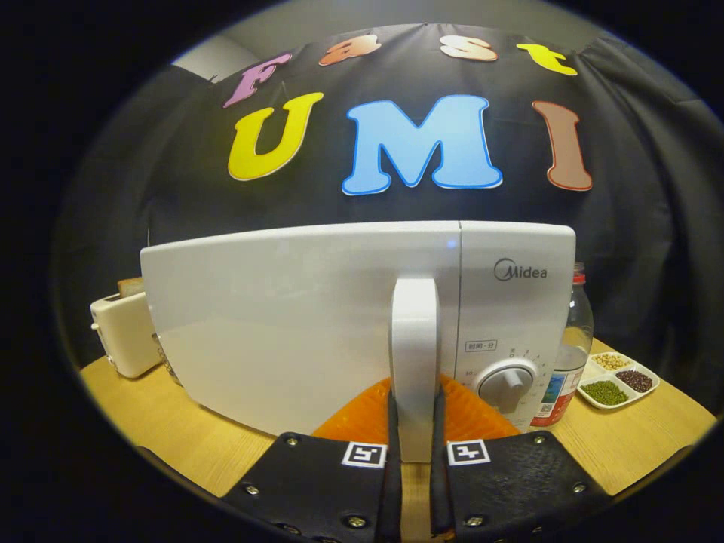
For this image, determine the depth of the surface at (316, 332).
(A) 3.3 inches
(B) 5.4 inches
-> (B)
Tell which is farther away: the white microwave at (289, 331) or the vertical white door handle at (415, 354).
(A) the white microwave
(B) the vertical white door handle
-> (A)
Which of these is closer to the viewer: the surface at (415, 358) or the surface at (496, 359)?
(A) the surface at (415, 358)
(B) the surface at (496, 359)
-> (A)
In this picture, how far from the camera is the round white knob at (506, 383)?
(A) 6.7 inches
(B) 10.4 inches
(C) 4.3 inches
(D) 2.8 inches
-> (C)
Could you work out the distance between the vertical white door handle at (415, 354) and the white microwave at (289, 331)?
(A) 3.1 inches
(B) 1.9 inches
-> (A)
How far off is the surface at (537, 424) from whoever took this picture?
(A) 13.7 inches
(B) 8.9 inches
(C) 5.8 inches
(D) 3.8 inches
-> (C)
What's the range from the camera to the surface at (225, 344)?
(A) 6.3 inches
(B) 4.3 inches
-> (A)
